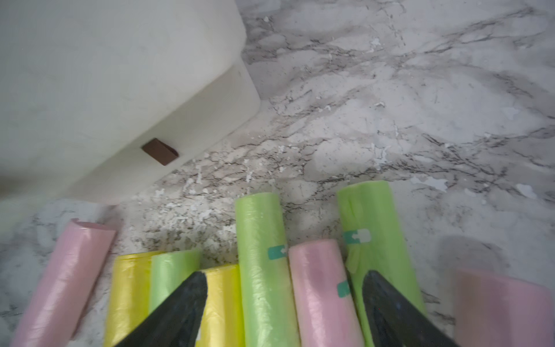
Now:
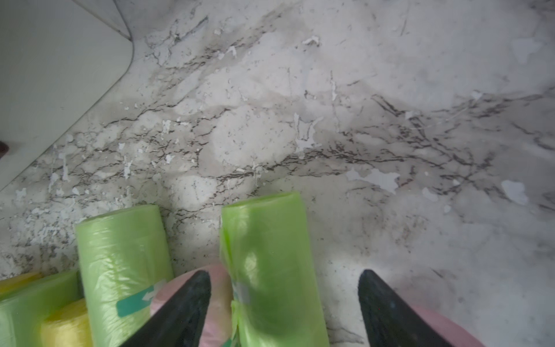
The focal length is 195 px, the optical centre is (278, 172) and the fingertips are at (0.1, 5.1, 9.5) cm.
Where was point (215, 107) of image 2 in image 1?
[316, 138]
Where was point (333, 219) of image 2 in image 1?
[405, 209]
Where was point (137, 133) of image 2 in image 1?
[259, 153]
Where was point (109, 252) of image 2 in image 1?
[256, 215]
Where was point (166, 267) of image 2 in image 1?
[285, 239]
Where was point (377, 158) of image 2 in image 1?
[430, 170]
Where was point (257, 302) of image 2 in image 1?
[372, 243]
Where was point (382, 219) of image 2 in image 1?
[440, 209]
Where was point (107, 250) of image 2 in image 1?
[255, 213]
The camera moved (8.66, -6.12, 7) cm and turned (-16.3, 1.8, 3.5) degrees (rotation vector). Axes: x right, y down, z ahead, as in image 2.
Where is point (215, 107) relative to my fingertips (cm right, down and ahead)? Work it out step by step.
Same point in image 1: (316, 138)
Lens distortion: small
Without the rotation = (316, 138) rotated by (16.3, -1.8, -3.5) degrees = (309, 74)
Parallax in x = 309 - 215 = 94 px
Pixels from centre = 309 - 278 = 31 px
Depth = (focal length * move right - pixels from centre * move ahead) / parallax = (195 * 8.66 - 31 * 7) / 94 = (1688.7 - 217) / 94 = 1471.7 / 94 = 15.7 cm
Right of the camera ≈ -5.1 cm
Down from the camera ≈ -4.8 cm
Offset = (right, down, depth) - fingertips = (-5.1, -4.8, 15.7) - (0.1, 5.1, 9.5) = (-5.2, -9.9, 6.2) cm
Is that point where the fingertips would close? no
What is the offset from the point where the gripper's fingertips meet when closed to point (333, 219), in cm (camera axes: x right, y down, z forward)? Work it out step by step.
Same point in image 1: (405, 209)
Lens distortion: small
Without the rotation = (405, 209) rotated by (16.3, -1.8, -3.5) degrees = (396, 145)
Parallax in y = 145 - 219 = -74 px
Pixels from centre = 145 - 172 = -27 px
Depth = (focal length * move down - pixels from centre * move ahead) / parallax = (195 * (-6.12) - (-27) * 7) / (-74) = (-1193.4 - (-189)) / (-74) = -1004.4 / (-74) = 13.6 cm
Right of the camera ≈ 3.8 cm
Down from the camera ≈ 3.0 cm
Offset = (right, down, depth) - fingertips = (3.8, 3.0, 13.6) - (0.1, 5.1, 9.5) = (3.7, -2.1, 4.1) cm
Is that point where the fingertips would close? no
